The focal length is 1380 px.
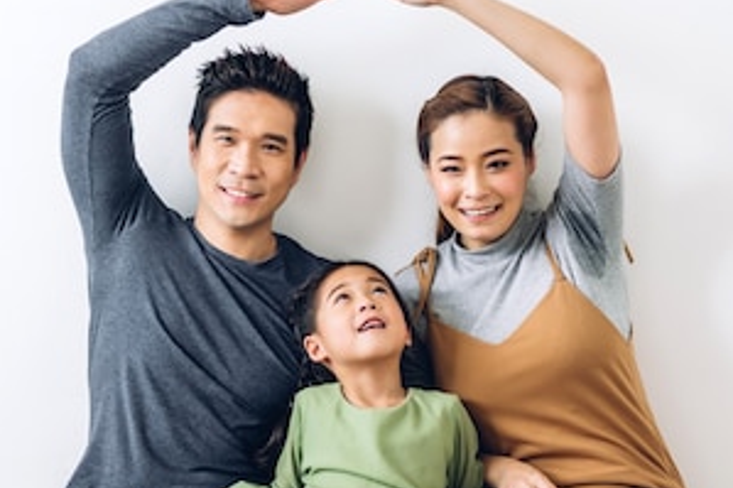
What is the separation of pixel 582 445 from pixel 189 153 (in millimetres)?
722

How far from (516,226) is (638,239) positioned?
205mm

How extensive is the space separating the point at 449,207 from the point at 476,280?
0.37 ft

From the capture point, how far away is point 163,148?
212 centimetres

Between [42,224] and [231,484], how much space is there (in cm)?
50

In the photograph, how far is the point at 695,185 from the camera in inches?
82.9

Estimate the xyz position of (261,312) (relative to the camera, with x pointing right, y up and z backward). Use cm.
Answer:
(-15, -10, -202)

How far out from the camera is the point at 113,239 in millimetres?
2019

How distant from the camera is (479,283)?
6.59 ft

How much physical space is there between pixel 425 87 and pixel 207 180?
365 mm

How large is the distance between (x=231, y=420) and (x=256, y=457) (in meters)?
0.07

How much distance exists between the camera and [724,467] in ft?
6.92

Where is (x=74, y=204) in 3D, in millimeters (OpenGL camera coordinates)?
(-432, 58, -2047)

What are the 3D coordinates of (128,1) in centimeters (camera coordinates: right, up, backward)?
(-36, 37, -209)

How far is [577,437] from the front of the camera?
194 centimetres

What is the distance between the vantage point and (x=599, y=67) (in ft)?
6.21

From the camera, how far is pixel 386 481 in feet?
5.98

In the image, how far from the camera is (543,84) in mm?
2093
